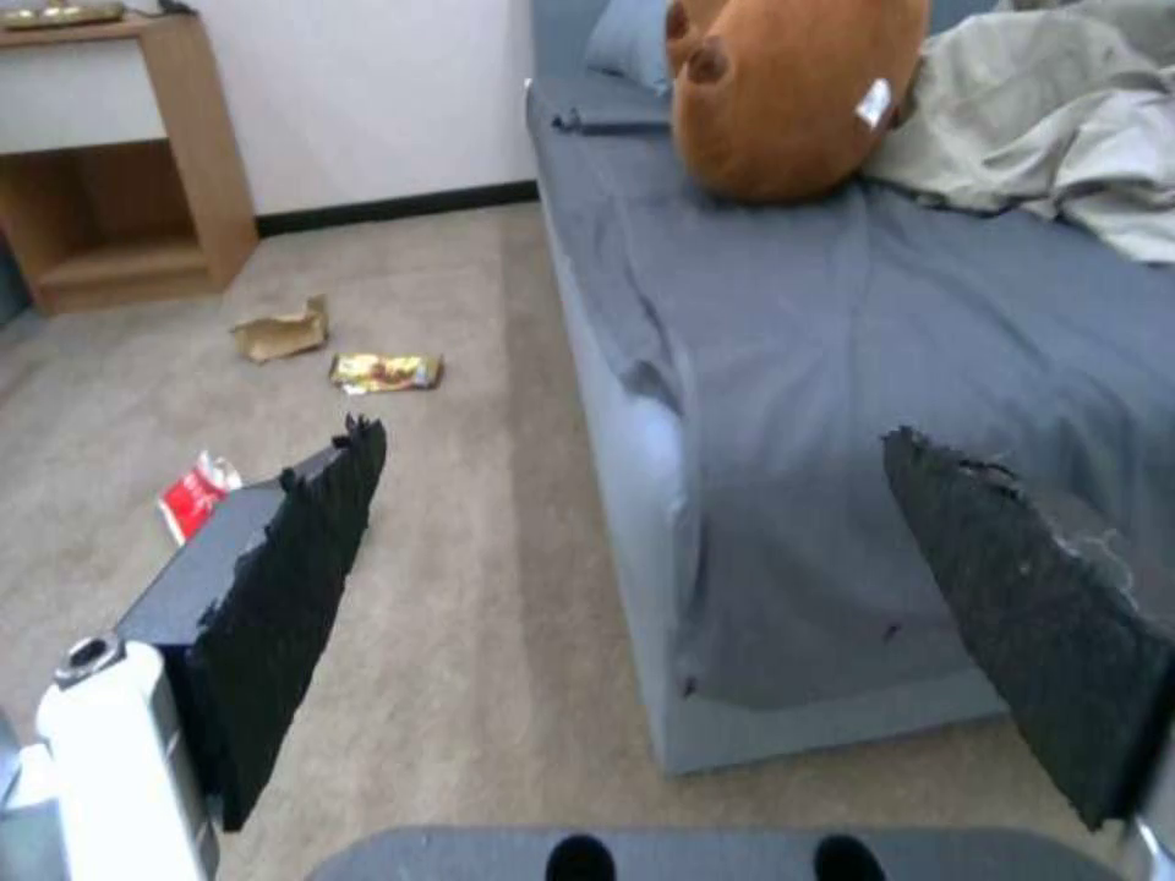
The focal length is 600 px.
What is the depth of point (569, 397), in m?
1.041
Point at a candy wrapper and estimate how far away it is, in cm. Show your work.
Pixel: (361, 375)
Edge pixels: (329, 374), (441, 374)
Size in pixels = 441 - 329 = 112 px
True size ≈ 20.7 cm
Depth = focal length · true size / size in pixels = 600 · 20.7 / 112 = 110.9 cm
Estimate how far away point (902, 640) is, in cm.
43.2
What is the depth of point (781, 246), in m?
0.580
